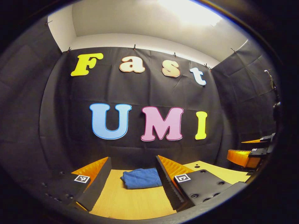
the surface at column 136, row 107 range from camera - 0.696 m.
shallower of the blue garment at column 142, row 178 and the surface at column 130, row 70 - The blue garment at column 142, row 178.
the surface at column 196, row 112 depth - 0.815 m.
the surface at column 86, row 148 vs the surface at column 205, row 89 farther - The surface at column 205, row 89.
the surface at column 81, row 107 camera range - 0.591 m.
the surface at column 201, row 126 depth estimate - 0.823 m.
